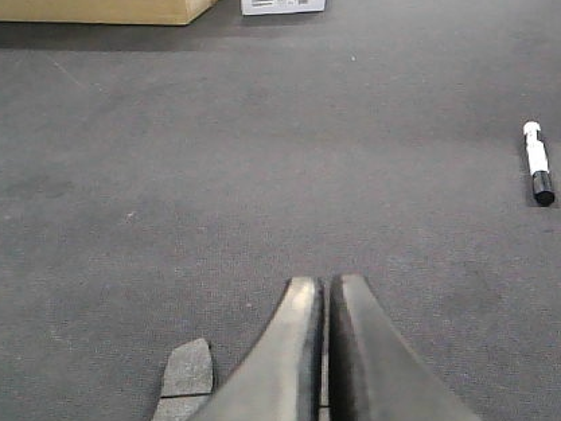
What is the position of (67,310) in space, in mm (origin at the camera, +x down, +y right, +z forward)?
(76, -163, 536)

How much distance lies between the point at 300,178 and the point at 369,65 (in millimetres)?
300

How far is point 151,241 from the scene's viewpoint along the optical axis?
0.600 metres

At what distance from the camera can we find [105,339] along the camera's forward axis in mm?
505

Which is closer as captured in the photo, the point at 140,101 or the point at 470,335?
the point at 470,335

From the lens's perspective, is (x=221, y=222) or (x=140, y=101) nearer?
(x=221, y=222)

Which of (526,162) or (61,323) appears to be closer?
(61,323)

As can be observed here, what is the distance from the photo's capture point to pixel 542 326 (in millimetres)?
463

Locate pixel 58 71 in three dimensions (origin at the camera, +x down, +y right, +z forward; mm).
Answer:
(-202, -321, 981)

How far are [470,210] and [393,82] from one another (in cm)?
30.1

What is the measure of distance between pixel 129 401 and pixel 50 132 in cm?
45.2

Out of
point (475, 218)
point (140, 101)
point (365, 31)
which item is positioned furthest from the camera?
point (365, 31)

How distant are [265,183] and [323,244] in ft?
0.387

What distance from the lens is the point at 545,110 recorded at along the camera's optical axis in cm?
73.1

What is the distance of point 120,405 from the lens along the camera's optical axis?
0.452m

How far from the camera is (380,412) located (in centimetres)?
8.0

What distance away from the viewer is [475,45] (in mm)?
917

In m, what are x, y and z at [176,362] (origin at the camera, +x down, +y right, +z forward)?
(0.102, -0.069, 0.465)

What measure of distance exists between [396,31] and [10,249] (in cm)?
63.9

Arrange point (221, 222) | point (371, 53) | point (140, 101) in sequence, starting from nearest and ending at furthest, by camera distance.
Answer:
point (221, 222) → point (140, 101) → point (371, 53)

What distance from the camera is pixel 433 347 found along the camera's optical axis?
45.8 centimetres

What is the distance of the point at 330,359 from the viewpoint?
109 mm

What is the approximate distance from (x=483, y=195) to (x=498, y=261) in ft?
0.315
